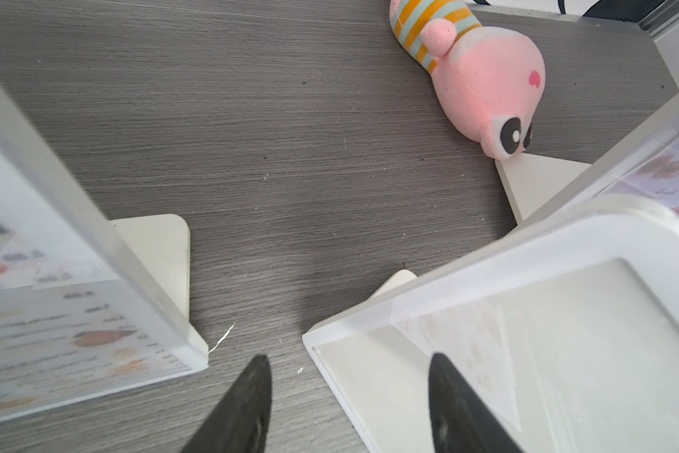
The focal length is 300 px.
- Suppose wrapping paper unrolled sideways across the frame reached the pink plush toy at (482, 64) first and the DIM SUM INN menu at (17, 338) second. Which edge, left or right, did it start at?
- Right.
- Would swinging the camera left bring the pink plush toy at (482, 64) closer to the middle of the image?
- No.
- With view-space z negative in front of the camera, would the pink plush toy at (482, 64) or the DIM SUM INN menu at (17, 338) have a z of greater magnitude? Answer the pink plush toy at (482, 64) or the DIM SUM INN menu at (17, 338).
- The pink plush toy.
